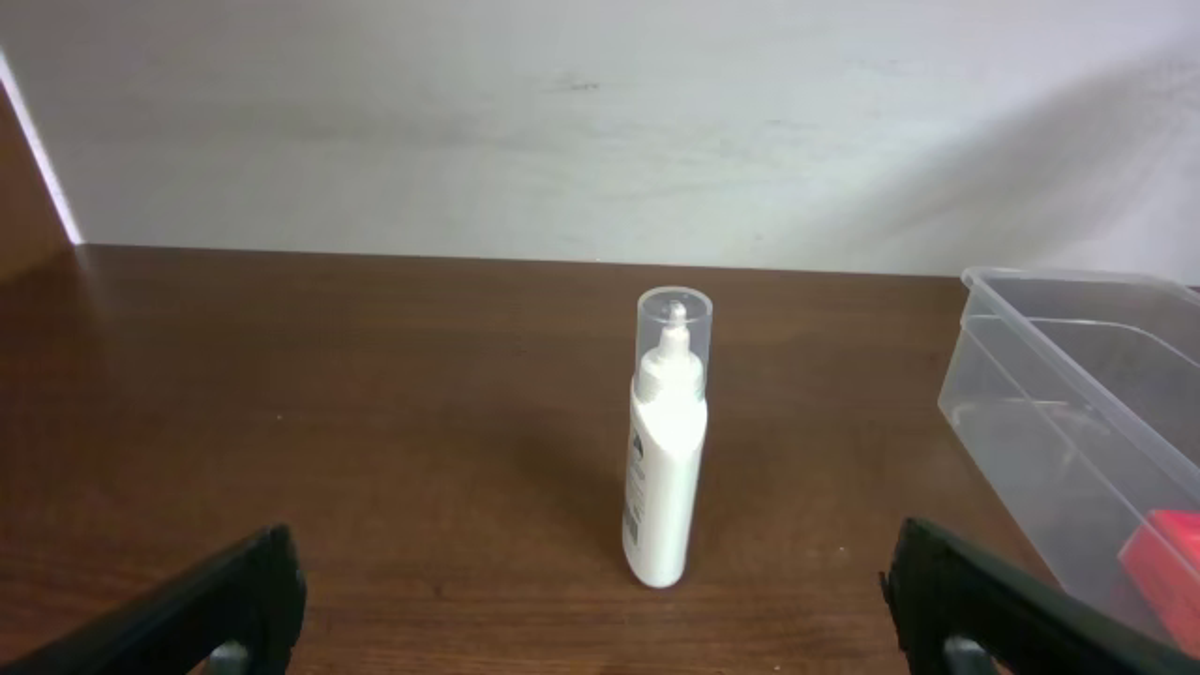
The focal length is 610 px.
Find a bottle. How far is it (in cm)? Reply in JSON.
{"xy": [668, 405], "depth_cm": 24.5}
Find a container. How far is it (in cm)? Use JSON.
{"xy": [1069, 402], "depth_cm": 29.0}
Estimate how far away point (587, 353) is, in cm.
47.2
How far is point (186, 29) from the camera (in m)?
0.53
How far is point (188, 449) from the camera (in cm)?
36.3
